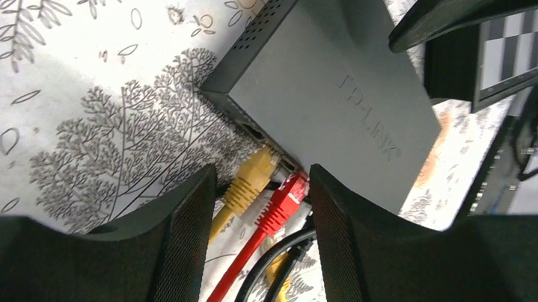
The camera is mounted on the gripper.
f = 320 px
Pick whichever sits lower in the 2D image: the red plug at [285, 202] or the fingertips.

the red plug at [285, 202]

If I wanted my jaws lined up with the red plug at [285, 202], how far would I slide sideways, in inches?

right 0.4 inches

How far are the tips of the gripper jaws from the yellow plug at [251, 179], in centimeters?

0.8 centimeters

